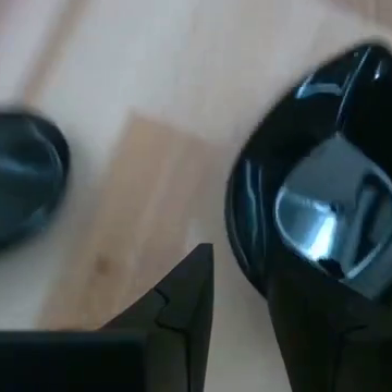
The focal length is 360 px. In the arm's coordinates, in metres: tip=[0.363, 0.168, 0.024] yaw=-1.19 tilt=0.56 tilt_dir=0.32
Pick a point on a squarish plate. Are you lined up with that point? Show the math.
Squarish plate: pixel (364, 186)
Where the gripper would land: (240, 258)
Gap right in the picture ≈ 0.039 m
Gap up in the picture ≈ 0.022 m
Picture right, in the arm's axes = (cos(yaw), sin(yaw)) = (cos(-1.19), sin(-1.19)) = (0.372, -0.928)
Picture up, in the arm's axes = (-sin(yaw), cos(yaw)) = (0.928, 0.372)
Move = gap right * picture right + gap up * picture up = 0.039 * (0.372, -0.928) + 0.022 * (0.928, 0.372) = (0.035, -0.028) m
Target = tip + move = (0.363, 0.168) + (0.035, -0.028) = (0.398, 0.140) m
Distance to move = sqrt(0.035^2 + (-0.028)^2) = 0.045 m
Lined up (within 0.02 m)? 0.045 >= 0.02, so no
